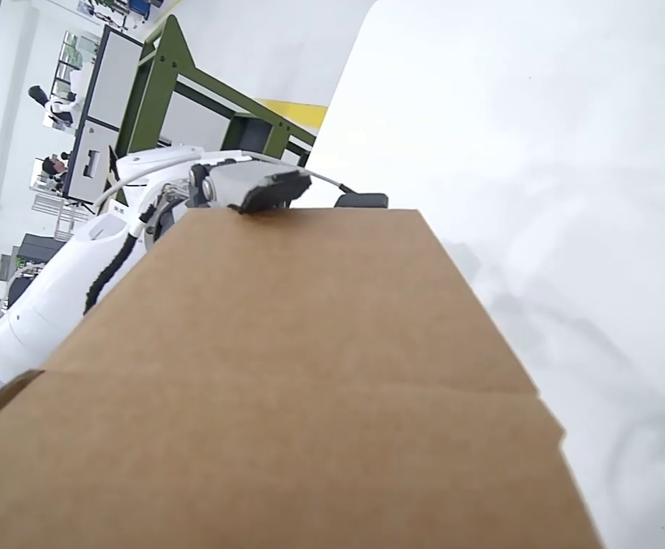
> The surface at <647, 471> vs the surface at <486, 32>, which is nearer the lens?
surface at <647, 471>
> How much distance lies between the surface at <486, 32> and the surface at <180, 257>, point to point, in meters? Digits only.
0.365
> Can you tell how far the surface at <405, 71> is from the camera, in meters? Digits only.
0.396
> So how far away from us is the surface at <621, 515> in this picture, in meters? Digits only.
0.196
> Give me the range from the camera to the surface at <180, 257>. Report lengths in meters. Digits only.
0.097
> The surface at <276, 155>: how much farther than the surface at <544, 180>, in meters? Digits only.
0.667
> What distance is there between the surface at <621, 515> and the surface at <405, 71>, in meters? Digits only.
0.430
